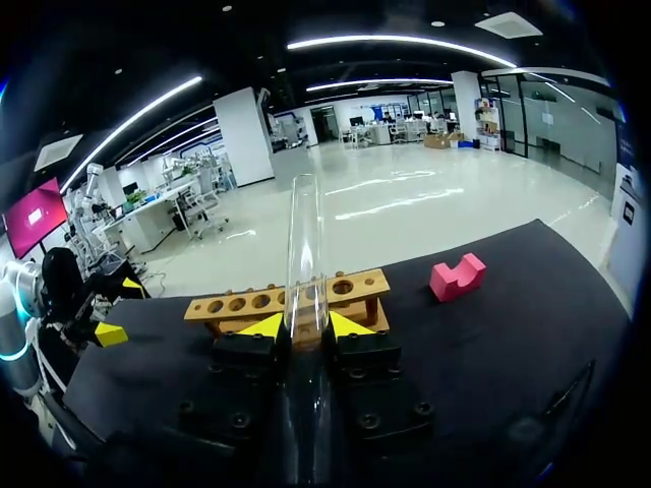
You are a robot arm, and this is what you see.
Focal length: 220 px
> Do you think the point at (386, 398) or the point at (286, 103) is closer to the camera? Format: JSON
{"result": "point at (386, 398)"}
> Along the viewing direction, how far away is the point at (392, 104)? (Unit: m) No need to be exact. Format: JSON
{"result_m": 5.7}
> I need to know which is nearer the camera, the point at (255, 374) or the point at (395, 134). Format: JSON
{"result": "point at (255, 374)"}
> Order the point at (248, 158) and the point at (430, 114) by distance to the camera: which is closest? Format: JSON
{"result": "point at (248, 158)"}
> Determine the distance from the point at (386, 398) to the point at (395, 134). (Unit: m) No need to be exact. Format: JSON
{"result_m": 6.9}
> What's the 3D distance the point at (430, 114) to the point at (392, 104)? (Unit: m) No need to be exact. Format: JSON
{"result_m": 1.3}
